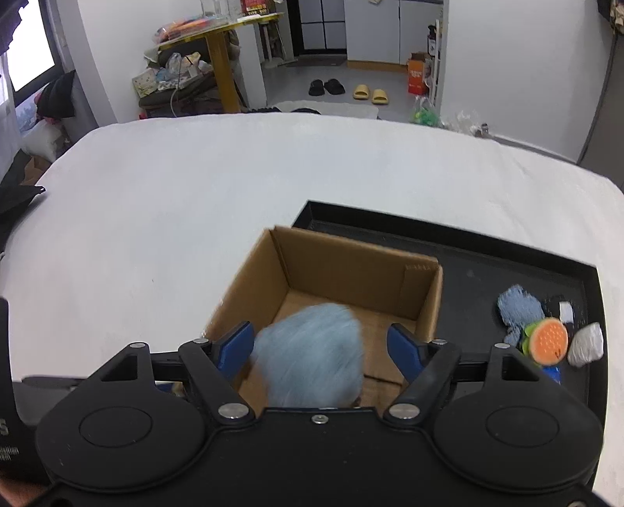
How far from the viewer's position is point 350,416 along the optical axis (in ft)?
0.184

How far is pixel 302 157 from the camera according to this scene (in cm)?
50.0

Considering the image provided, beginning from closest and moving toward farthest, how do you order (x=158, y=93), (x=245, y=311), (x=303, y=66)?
(x=245, y=311), (x=158, y=93), (x=303, y=66)

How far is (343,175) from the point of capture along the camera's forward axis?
45.5 cm

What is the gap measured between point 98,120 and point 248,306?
66.69 inches

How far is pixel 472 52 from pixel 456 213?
116.1cm

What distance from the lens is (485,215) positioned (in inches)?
14.82

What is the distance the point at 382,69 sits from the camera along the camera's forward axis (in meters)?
2.074

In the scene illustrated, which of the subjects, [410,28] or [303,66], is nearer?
[410,28]

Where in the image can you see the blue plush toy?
(312, 355)

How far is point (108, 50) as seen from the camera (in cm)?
87.8

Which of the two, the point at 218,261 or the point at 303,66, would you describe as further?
the point at 303,66

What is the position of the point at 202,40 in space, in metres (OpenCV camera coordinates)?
(-0.614, -1.145, 1.141)

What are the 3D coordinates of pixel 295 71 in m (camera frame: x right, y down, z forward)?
(-0.207, -1.659, 2.239)

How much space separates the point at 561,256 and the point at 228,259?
423 millimetres

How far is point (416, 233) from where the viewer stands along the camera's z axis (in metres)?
0.339

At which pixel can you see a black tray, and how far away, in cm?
(507, 250), 29.9 cm

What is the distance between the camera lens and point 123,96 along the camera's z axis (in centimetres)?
108.8

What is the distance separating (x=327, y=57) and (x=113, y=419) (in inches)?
125.25
